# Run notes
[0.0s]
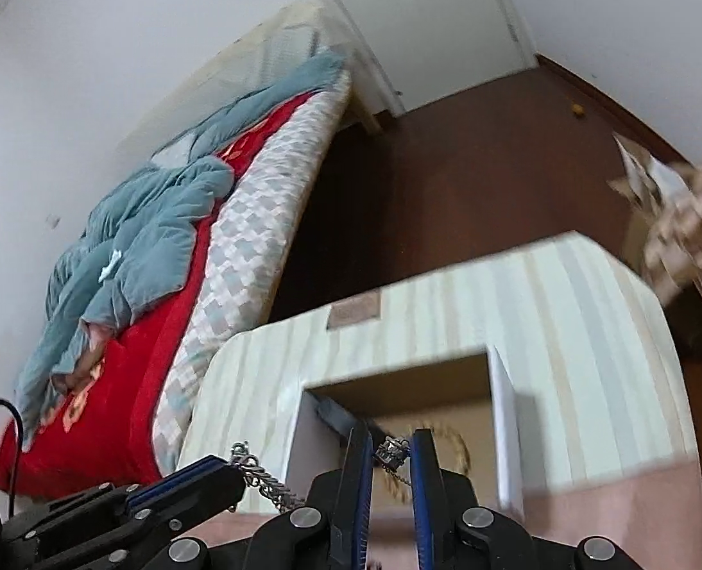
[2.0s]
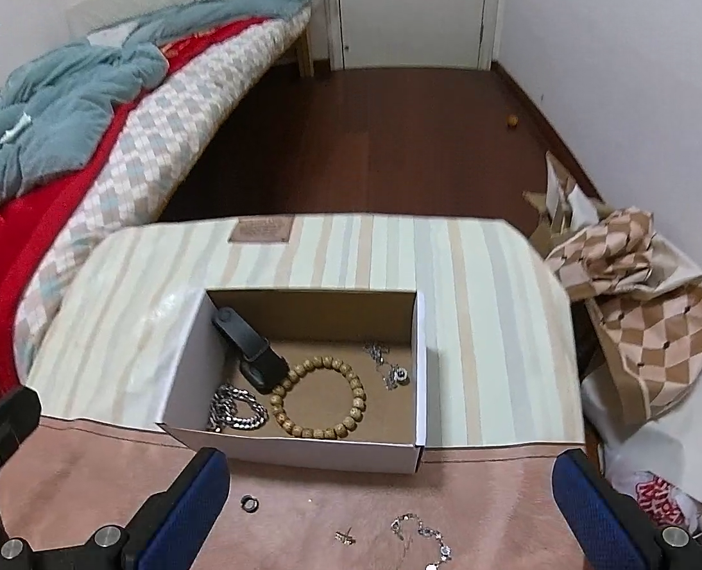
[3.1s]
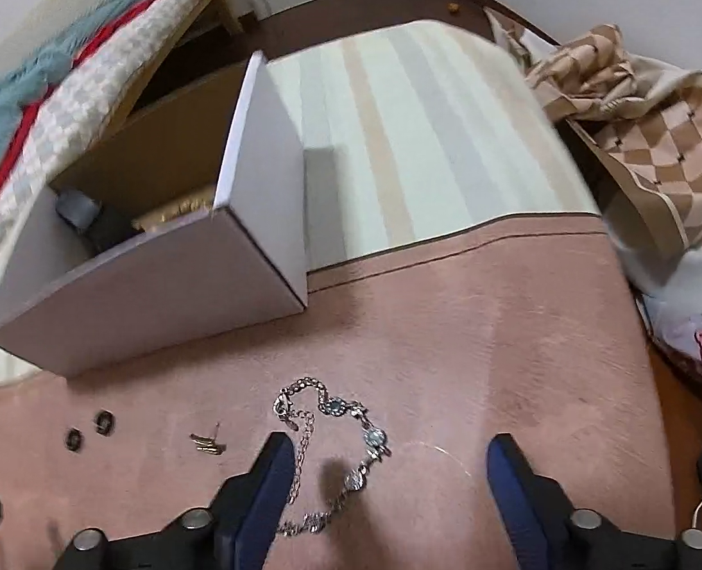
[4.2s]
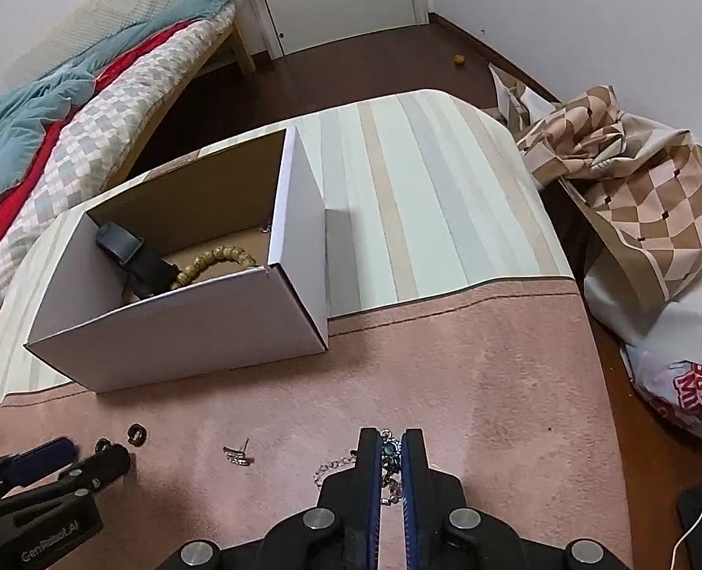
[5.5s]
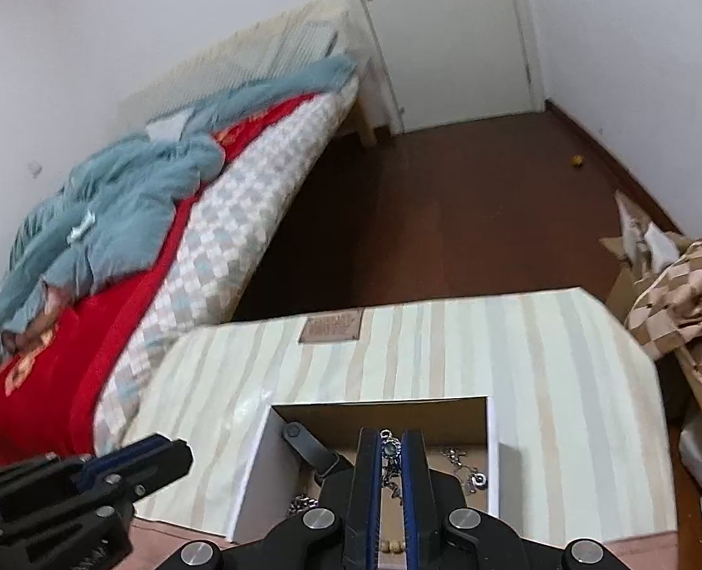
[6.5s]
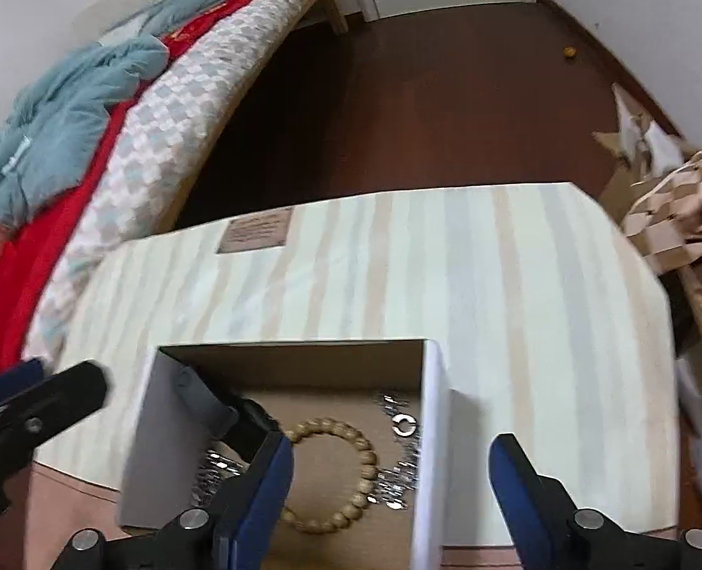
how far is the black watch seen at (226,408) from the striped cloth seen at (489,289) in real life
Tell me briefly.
That's roughly 18.6 centimetres.

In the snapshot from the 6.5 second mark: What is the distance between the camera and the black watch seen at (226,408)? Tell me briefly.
Approximately 21.9 centimetres.

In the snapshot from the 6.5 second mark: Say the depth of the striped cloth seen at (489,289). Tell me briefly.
Looks like 25.7 centimetres.

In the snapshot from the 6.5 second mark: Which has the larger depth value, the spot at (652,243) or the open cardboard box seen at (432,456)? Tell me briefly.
The farther one is the spot at (652,243).

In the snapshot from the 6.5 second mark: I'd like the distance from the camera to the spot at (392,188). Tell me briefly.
The depth is 101.8 centimetres.

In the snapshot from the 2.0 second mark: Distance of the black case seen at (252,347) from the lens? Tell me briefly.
Its depth is about 30.0 centimetres.

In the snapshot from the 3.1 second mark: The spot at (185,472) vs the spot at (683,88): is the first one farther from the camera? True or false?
false

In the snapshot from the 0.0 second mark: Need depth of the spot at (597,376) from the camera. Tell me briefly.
That's 27.6 centimetres.

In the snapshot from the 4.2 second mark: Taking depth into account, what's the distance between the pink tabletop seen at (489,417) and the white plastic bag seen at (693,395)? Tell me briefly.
Looks like 45.2 centimetres.

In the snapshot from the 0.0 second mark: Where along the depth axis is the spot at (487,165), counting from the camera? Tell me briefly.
Its depth is about 142.0 centimetres.

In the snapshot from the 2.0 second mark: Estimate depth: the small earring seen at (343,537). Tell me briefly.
24.0 centimetres, roughly.

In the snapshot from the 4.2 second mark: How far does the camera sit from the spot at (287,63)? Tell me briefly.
Depth: 194.3 centimetres.

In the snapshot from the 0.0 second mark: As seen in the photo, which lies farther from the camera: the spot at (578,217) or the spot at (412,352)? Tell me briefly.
The farther one is the spot at (578,217).

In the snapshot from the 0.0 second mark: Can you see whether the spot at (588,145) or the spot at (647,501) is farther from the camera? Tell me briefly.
The spot at (588,145), I'd say.

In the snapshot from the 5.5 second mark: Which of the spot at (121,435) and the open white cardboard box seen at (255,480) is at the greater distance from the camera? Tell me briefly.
That would be the spot at (121,435).

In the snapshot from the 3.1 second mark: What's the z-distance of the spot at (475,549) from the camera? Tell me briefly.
It's 10.5 centimetres away.

